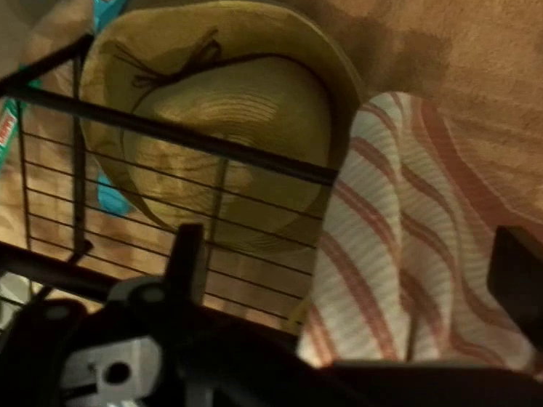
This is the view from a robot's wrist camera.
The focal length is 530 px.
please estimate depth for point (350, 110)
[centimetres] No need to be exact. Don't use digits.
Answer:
forty-six centimetres
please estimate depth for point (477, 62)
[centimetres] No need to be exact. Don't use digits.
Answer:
forty-seven centimetres
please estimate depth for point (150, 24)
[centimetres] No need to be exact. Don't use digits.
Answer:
forty-eight centimetres
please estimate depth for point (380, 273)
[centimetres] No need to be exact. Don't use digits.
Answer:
twenty-six centimetres
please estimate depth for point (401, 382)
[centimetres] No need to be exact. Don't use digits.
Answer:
nine centimetres
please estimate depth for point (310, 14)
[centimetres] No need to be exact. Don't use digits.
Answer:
forty-eight centimetres
